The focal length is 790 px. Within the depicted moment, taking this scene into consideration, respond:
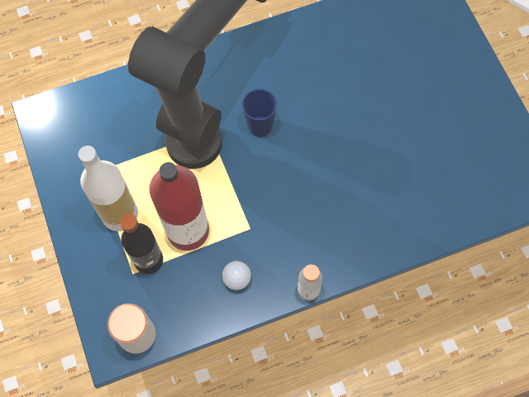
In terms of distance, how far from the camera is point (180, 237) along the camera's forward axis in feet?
5.019

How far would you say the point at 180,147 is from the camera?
5.422 ft

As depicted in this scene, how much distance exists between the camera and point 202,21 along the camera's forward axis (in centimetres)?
137.1

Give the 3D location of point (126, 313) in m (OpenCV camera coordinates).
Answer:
(-0.254, 0.212, 1.452)

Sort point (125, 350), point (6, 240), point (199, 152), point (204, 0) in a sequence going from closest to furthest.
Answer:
point (204, 0)
point (125, 350)
point (199, 152)
point (6, 240)

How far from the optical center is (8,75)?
8.442 feet

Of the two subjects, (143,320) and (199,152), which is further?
(199,152)

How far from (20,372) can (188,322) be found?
0.893 m

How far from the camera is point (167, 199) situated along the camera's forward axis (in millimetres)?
1375

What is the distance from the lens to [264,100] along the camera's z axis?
1.655 m

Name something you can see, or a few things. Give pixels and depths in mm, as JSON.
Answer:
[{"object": "bottle", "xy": [179, 206], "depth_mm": 1386}, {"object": "can", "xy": [131, 328], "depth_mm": 1442}]

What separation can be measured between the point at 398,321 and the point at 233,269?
0.876 metres

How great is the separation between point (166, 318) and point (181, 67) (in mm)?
526

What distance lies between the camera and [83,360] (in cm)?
223.4

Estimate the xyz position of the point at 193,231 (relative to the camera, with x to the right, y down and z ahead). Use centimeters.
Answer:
(-13.6, 6.4, 151.8)

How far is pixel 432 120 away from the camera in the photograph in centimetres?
170.7

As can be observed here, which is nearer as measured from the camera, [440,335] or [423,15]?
[423,15]

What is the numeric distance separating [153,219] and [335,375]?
0.845 m
